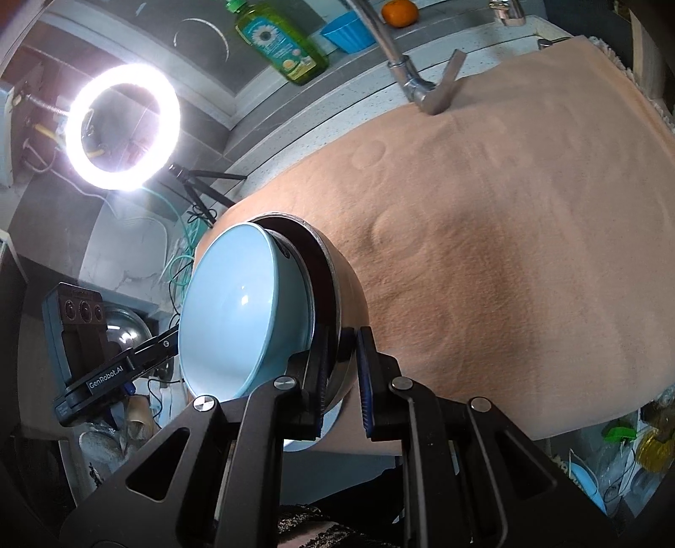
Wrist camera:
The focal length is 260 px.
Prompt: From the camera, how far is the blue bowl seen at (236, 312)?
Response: About 16.1 cm

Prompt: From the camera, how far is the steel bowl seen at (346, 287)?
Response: About 13.0 cm

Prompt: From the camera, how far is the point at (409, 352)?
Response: About 21.8 cm

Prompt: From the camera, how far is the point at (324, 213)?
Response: About 32.7 cm

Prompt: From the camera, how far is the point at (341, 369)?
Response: About 12.1 cm

